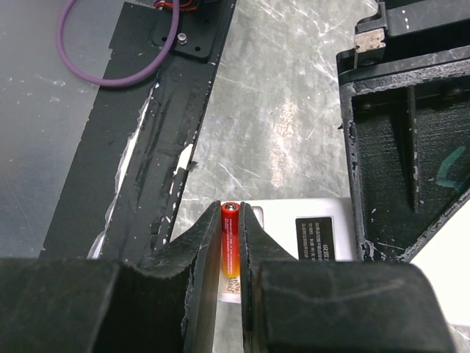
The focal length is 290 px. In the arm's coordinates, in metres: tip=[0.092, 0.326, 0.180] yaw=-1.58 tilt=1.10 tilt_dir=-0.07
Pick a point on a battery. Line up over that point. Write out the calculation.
Battery: at (230, 209)
Where the gripper would land: (230, 210)
Error right in the image ≈ 0.000 m
Error up in the image ≈ 0.000 m
Image right, in the arm's axes = (cos(yaw), sin(yaw)) = (cos(-1.58), sin(-1.58)) = (-0.009, -1.000)
Image up, in the arm's axes = (-sin(yaw), cos(yaw)) = (1.000, -0.009)
Move = error right · image right + error up · image up = 0.000 · (-0.009, -1.000) + 0.000 · (1.000, -0.009) = (0.000, 0.000) m
Target = tip + move = (0.092, 0.326) + (0.000, 0.000) = (0.092, 0.326) m
Length of the move = √(0.000² + 0.000²) = 0.000 m
Lined up to begin with (within 0.02 m)? 0.000 < 0.02, so yes
